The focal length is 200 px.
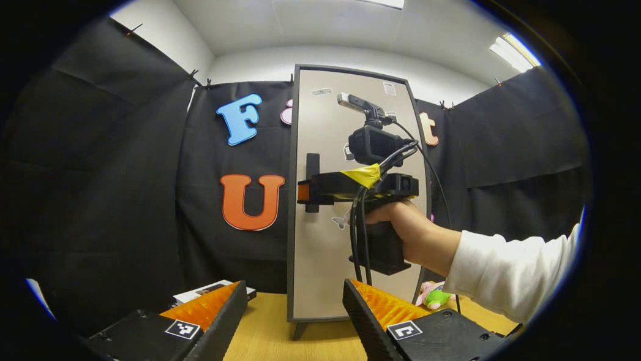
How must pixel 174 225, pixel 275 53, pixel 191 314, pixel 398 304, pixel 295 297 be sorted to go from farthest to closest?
1. pixel 275 53
2. pixel 174 225
3. pixel 295 297
4. pixel 398 304
5. pixel 191 314

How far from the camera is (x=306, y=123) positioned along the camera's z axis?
1.543 ft

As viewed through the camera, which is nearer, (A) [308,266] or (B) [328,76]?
(A) [308,266]

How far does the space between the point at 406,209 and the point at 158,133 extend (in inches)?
39.11

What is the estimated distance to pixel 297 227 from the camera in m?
0.418

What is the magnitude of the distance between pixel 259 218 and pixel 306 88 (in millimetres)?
611

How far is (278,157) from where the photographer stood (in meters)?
0.913

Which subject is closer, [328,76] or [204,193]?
[328,76]

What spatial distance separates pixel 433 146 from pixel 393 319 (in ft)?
3.858

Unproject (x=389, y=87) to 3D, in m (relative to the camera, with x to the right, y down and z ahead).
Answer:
(0.223, -0.338, 0.533)

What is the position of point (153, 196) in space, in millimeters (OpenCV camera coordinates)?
(-708, 59, 608)

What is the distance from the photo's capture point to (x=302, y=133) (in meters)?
0.463

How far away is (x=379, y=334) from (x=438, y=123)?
1.325 metres

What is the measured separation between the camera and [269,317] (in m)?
0.515

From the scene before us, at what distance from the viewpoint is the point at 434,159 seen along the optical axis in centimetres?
100.4

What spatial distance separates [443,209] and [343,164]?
2.682 ft

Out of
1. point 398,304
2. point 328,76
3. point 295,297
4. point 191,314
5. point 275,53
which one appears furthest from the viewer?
point 275,53

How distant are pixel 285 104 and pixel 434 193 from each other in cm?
100.6

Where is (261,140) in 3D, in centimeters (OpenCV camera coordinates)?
(-29.1, -23.2, 93.7)

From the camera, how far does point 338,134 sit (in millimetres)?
476

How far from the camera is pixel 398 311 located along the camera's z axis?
8.8 cm

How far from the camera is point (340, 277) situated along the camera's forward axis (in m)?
0.409

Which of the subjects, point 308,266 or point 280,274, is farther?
point 280,274
